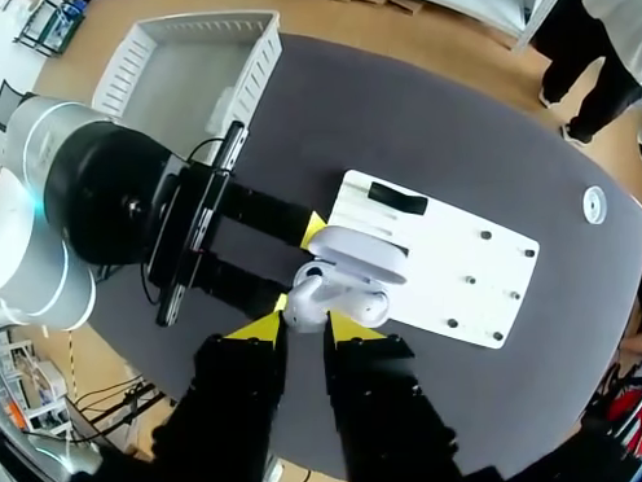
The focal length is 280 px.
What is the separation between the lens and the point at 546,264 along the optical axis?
0.974ft

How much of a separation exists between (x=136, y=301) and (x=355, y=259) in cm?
44.9

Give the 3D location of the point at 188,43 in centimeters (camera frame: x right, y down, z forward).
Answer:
(-25.0, -36.5, 36.9)

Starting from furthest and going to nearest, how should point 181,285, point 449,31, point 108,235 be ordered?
1. point 449,31
2. point 181,285
3. point 108,235

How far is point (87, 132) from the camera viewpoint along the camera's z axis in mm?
79

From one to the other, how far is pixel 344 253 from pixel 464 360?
0.323 meters

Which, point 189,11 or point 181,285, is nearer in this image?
point 181,285

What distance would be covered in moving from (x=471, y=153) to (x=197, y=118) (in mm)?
410

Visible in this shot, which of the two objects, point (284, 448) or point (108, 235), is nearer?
point (108, 235)

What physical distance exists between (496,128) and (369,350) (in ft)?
1.214

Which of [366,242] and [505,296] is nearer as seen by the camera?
[366,242]

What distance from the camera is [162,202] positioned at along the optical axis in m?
0.132

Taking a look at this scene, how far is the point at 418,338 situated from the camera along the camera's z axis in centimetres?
32.9

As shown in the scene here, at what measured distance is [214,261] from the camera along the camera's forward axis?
145 millimetres

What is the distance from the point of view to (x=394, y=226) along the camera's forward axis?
1.064ft

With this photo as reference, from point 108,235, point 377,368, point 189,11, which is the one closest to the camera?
point 377,368

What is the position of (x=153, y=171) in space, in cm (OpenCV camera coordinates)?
(-8.4, -3.3, 11.5)

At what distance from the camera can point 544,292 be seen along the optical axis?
0.979 ft

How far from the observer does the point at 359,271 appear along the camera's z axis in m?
0.126

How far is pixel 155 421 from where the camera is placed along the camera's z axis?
1324 mm

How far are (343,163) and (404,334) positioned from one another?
235 millimetres

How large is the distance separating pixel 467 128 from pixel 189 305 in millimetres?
474

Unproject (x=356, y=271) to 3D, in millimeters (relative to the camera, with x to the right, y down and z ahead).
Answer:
(16, 14, 126)
